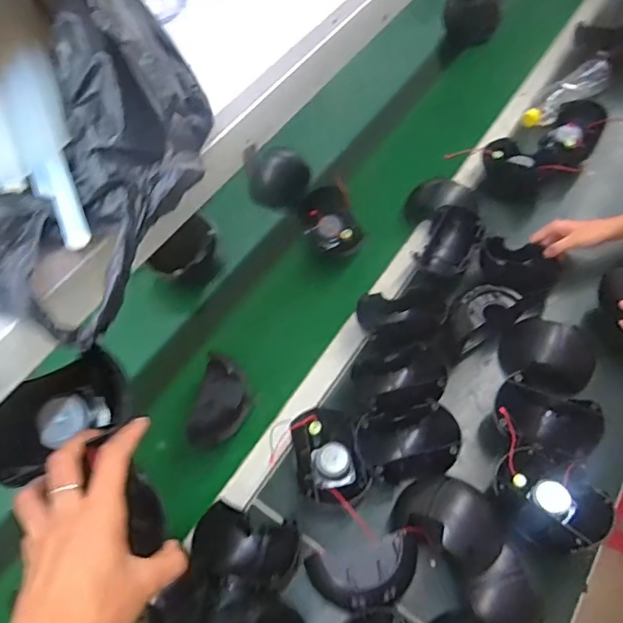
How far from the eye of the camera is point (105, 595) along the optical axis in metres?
0.323

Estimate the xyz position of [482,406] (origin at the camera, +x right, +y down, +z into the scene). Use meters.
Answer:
(0.251, 0.140, 0.770)

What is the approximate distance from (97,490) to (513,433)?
1.678ft

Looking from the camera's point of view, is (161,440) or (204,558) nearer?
(204,558)

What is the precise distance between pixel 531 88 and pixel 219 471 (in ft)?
3.396

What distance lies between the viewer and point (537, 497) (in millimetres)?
647

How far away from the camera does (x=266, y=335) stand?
0.923 meters

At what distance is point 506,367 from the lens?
31.15 inches

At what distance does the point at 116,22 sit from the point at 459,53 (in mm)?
1202

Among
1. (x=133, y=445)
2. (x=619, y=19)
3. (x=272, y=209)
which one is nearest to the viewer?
(x=133, y=445)

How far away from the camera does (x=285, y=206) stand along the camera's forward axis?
1.039m

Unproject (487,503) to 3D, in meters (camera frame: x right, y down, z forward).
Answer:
(0.214, 0.232, 0.635)

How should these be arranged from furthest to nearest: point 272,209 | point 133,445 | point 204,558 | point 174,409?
1. point 272,209
2. point 174,409
3. point 204,558
4. point 133,445

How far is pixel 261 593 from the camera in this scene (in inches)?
23.35

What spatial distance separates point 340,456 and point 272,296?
0.336 metres

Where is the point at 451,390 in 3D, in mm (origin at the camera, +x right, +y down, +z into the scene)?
(209, 118, 781)

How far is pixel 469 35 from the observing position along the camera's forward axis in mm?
1242

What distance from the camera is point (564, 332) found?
29.75 inches

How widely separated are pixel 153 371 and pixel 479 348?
52.9 centimetres

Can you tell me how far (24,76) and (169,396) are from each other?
60.2 cm

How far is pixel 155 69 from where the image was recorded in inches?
11.16

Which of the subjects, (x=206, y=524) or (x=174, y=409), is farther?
(x=174, y=409)

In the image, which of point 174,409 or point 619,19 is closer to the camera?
point 174,409
